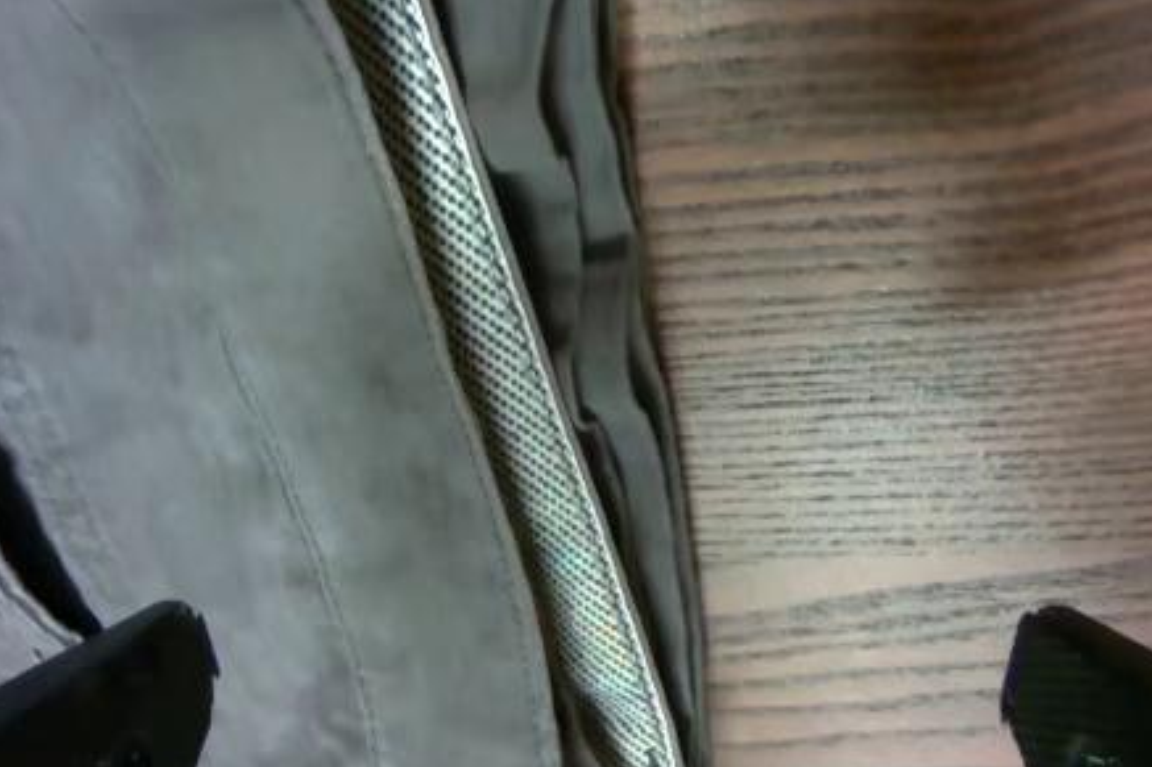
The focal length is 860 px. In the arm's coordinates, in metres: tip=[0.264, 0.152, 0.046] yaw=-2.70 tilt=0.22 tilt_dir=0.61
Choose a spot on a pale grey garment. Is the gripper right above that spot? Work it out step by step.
Pale grey garment: pixel (64, 35)
Going straight down, the gripper lands at: (681, 400)
Gap right in the image: about -0.092 m
Gap up in the image: about 0.057 m
Image right, in the arm's axes = (cos(yaw), sin(yaw)) = (cos(-2.70), sin(-2.70)) = (-0.904, -0.427)
Image up, in the arm's axes = (-sin(yaw), cos(yaw)) = (0.427, -0.904)
Move = gap right * image right + gap up * image up = -0.092 * (-0.904, -0.427) + 0.057 * (0.427, -0.904) = (0.108, -0.012) m
Goal = tip + move = (0.264, 0.152) + (0.108, -0.012) = (0.372, 0.140) m
Length of the move = sqrt(0.108^2 + (-0.012)^2) = 0.109 m
Lined up (within 0.02 m)? 0.109 >= 0.02, so no
